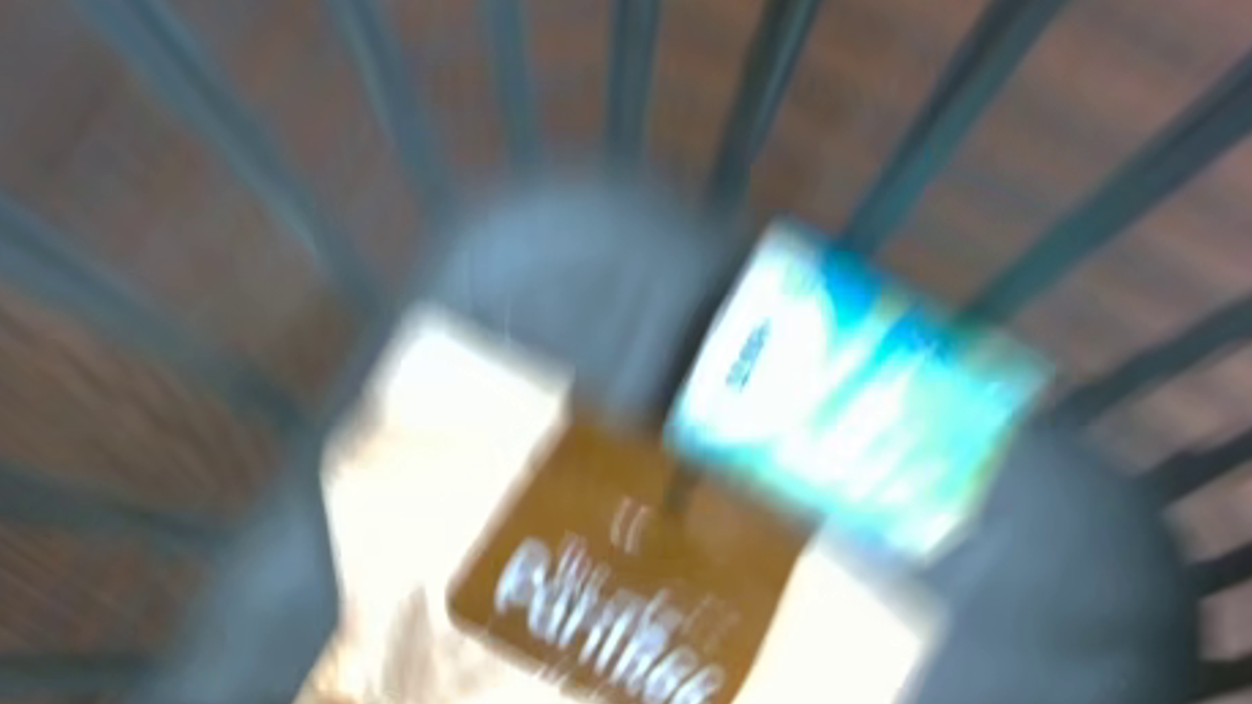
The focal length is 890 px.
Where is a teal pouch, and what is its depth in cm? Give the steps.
Position in the image: (863, 399)
Edge pixels: (795, 505), (912, 292)
Apparent size = √((912 - 795)² + (505 - 292)²) = 243 px
True size ≈ 6.1 cm
Depth = focal length · true size / apparent size = 890 · 6.1 / 243 = 22.3 cm
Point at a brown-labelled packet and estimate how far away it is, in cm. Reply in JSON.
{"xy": [631, 631], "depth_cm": 21.6}
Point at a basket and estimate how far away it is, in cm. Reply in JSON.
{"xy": [986, 102], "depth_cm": 15.5}
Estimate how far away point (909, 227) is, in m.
0.196
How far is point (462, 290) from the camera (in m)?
0.252
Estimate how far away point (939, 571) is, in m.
0.238
